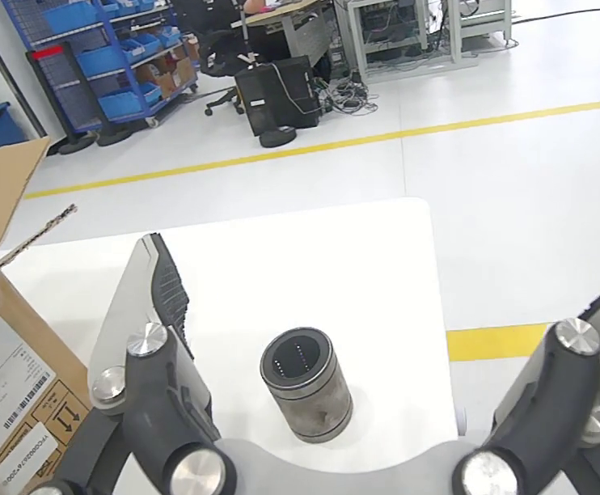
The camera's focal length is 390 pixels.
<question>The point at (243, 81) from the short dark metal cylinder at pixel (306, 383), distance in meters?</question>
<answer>about 2.6 m</answer>
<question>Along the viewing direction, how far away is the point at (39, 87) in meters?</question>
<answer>about 3.4 m</answer>
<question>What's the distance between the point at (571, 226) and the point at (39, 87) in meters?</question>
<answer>about 4.1 m</answer>
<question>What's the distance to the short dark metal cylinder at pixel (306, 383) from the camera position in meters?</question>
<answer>about 0.3 m</answer>
